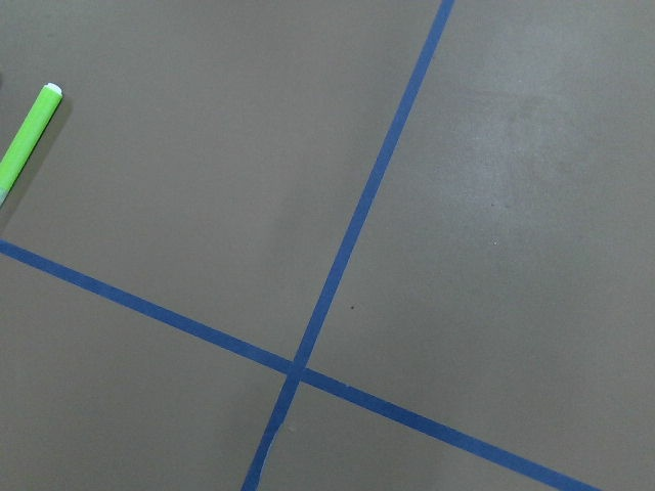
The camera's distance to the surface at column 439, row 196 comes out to 0.36 metres.
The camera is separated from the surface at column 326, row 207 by 0.37 metres.
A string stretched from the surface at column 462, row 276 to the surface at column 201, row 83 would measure 0.27 metres.
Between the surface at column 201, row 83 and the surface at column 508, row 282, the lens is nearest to the surface at column 508, row 282.
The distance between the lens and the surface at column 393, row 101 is 0.38 metres.
